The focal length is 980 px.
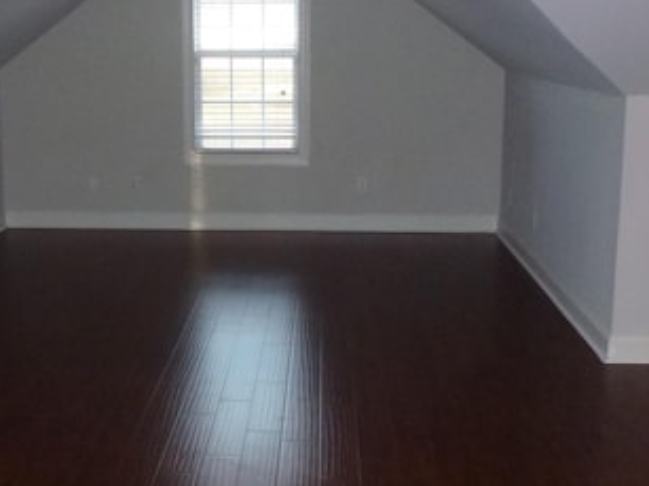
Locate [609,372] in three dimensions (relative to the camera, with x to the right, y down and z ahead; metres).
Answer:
(1.22, 0.55, 4.33)

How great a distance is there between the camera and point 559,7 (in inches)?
139

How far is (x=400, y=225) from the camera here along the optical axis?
7.17 meters

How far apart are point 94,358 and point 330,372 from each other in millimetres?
1076

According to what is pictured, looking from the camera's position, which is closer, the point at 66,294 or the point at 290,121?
the point at 66,294

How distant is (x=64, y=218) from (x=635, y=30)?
4.66 metres

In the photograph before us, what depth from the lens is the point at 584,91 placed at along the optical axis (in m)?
4.86

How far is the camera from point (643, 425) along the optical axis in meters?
3.78

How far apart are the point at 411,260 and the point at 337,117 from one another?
52.7 inches

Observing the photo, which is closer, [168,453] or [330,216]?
[168,453]

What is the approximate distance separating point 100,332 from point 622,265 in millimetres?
2441

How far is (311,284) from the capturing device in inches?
224

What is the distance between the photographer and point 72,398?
391 centimetres

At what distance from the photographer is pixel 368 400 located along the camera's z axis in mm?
3969

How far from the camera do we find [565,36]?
3762 millimetres

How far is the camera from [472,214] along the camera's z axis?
23.5 feet

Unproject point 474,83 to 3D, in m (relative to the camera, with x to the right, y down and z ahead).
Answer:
(1.06, -1.13, 6.98)

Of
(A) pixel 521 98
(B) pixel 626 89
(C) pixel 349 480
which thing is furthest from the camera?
(A) pixel 521 98

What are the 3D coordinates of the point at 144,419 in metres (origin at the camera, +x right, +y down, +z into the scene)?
(-0.69, 0.67, 3.72)

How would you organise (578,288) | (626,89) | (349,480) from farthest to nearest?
(578,288) → (626,89) → (349,480)

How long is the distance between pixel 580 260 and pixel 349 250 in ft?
6.43

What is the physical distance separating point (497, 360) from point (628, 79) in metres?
1.35
